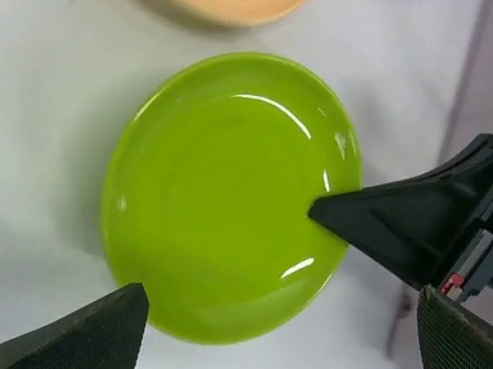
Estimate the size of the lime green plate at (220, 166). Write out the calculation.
Real size ≈ 14.3 cm
Edges: (197, 342), (261, 54)
Apparent size = sqrt((261 - 197)^2 + (342 - 54)^2) = 295 px
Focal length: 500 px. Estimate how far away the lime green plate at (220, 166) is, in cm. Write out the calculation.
Depth = focal length * real size / apparent size = 500 * 14.3 / 295 = 24.2 cm
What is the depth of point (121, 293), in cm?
13.4
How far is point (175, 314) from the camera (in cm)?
24.1
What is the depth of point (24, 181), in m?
0.233
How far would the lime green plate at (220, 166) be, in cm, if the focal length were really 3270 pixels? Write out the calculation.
Depth = focal length * real size / apparent size = 3270 * 14.3 / 295 = 158.5 cm
